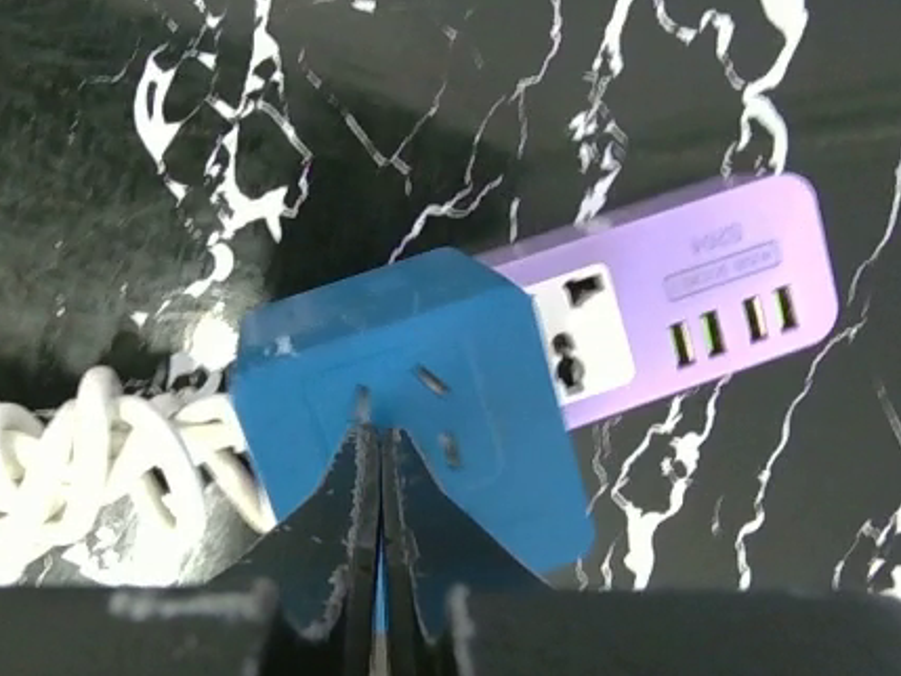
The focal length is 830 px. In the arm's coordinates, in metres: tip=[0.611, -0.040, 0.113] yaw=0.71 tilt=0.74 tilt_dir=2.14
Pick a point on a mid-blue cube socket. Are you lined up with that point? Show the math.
Mid-blue cube socket: at (433, 332)
Going straight down, the gripper lands at: (378, 443)
Offset right in the image ≈ 0.012 m
Offset up in the image ≈ 0.019 m
Image right, in the arm's axes = (cos(yaw), sin(yaw)) = (cos(0.71), sin(0.71)) = (0.758, 0.652)
Image up, in the arm's axes = (-sin(yaw), cos(yaw)) = (-0.652, 0.758)
Move = offset right × image right + offset up × image up = 0.012 × (0.758, 0.652) + 0.019 × (-0.652, 0.758) = (-0.003, 0.022) m
Target = tip + move = (0.611, -0.040) + (-0.003, 0.022) = (0.608, -0.018) m
Distance to move = √((-0.003)² + 0.022²) = 0.022 m
Lined up (within 0.02 m)? 0.022 ≥ 0.02, so no
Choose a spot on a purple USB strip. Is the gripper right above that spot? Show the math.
Purple USB strip: at (700, 284)
Going straight down, the gripper lands at: (378, 443)
Offset right in the image ≈ 0.095 m
Offset up in the image ≈ 0.023 m
Image right, in the arm's axes = (cos(yaw), sin(yaw)) = (cos(0.71), sin(0.71)) = (0.758, 0.652)
Image up, in the arm's axes = (-sin(yaw), cos(yaw)) = (-0.652, 0.758)
Move = offset right × image right + offset up × image up = 0.095 × (0.758, 0.652) + 0.023 × (-0.652, 0.758) = (0.057, 0.079) m
Target = tip + move = (0.611, -0.040) + (0.057, 0.079) = (0.668, 0.039) m
Distance to move = √(0.057² + 0.079²) = 0.097 m
Lined up (within 0.02 m)? 0.097 ≥ 0.02, so no
